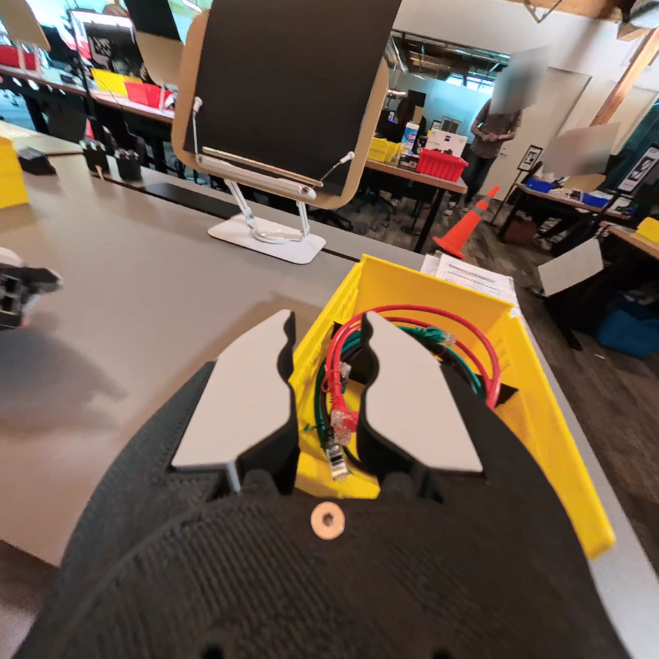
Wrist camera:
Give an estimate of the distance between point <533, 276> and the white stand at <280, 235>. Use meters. about 3.305 m
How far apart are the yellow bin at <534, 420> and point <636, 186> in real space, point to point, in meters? about 2.973 m
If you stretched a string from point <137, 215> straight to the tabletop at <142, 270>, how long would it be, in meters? about 0.229 m
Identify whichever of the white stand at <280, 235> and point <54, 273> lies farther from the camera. the white stand at <280, 235>
